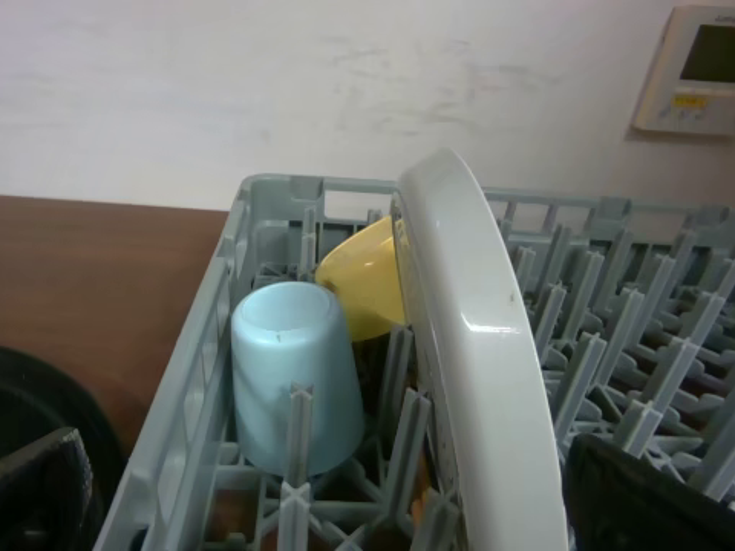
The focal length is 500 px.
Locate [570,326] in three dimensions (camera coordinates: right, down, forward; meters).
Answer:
(0.161, 0.041, 0.413)

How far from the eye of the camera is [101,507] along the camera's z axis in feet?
0.82

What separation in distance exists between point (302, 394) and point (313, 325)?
0.113 ft

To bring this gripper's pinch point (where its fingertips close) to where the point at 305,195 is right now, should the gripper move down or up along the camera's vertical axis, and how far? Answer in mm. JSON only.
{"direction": "up", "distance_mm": 107}

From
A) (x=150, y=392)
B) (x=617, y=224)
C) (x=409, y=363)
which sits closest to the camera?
(x=409, y=363)

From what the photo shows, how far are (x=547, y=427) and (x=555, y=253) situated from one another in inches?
13.39

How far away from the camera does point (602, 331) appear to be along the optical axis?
44.1 cm

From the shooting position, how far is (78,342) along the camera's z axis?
1.212 feet

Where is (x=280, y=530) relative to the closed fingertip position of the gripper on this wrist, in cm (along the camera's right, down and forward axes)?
(-2.2, 5.6, 8.0)

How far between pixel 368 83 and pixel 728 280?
0.38 m

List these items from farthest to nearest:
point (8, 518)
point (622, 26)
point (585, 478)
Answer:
1. point (622, 26)
2. point (585, 478)
3. point (8, 518)

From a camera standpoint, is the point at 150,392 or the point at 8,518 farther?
the point at 150,392

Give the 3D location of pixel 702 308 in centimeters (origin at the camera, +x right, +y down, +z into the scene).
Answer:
(23.0, 2.3, 36.4)

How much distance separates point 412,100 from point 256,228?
0.25 meters

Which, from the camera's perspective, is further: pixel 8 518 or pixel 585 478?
pixel 585 478

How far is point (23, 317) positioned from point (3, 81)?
31.7 centimetres

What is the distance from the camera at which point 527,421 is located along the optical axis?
13.4cm

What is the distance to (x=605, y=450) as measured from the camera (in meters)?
0.09

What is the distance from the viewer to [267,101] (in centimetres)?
55.7

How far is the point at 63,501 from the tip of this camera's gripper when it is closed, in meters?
0.05

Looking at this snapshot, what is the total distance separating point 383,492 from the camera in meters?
0.27

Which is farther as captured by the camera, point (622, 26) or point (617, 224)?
point (622, 26)

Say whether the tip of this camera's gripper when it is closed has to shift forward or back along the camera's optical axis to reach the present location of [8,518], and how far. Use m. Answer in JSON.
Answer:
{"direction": "back", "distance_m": 0.027}

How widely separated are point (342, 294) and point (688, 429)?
24.5 cm

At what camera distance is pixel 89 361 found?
0.35 metres

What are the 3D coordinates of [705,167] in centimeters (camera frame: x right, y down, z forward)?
(40.3, -13.0, 63.0)

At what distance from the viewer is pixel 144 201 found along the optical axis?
23.87 inches
